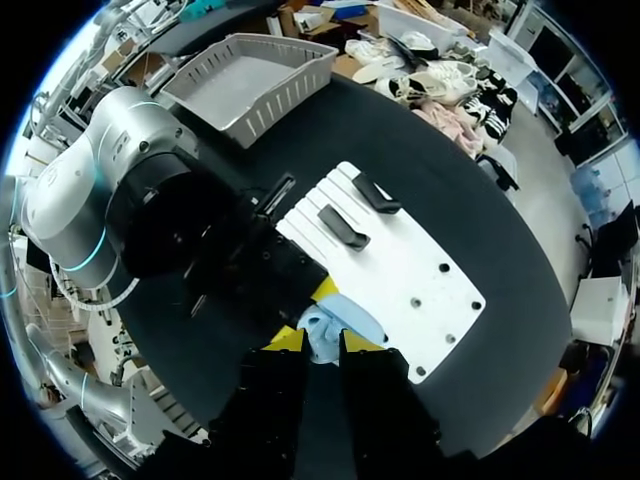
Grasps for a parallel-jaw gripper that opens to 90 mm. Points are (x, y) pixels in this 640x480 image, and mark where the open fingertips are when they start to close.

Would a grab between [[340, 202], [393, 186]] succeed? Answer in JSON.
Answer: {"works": true}

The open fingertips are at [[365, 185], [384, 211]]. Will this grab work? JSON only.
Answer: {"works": false, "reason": "too_narrow"}

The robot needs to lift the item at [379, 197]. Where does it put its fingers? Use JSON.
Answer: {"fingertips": [[363, 209], [385, 188]]}

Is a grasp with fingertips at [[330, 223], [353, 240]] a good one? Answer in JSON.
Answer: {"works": false, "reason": "too_narrow"}

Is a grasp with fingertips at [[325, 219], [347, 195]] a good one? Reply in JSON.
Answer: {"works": false, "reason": "finger_hits_object"}

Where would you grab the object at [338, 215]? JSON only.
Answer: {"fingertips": [[330, 243], [353, 219]]}

